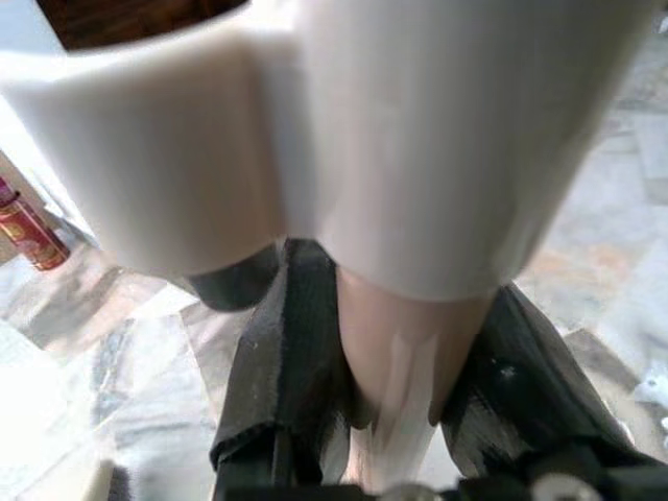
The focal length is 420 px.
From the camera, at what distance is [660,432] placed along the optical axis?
0.68m

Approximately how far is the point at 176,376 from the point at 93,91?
98.4 centimetres

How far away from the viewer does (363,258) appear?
0.06 meters

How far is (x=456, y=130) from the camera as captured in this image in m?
0.05

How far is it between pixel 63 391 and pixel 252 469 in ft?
3.66

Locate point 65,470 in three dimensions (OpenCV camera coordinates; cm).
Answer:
(-52.2, 44.3, 82.3)

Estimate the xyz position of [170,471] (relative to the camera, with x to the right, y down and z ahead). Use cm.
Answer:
(-30.4, 42.7, 78.7)

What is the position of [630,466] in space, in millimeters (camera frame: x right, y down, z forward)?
(44, 33, 62)

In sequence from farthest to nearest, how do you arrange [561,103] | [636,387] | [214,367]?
[214,367], [636,387], [561,103]

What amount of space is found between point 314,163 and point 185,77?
0.060 ft

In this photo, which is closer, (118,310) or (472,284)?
(472,284)

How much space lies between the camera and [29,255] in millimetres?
1235

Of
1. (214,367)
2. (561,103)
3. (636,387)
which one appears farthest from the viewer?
(214,367)

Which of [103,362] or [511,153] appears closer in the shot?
[511,153]

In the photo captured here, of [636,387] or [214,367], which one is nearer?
[636,387]

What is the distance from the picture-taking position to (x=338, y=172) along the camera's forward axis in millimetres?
55

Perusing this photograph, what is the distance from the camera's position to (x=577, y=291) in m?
0.89

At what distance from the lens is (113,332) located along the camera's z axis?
1.05 meters

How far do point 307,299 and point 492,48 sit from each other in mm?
40

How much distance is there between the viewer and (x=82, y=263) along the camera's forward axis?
4.184 ft

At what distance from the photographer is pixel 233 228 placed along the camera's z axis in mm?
58

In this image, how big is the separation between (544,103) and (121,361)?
3.629 ft

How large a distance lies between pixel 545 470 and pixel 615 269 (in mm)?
1031
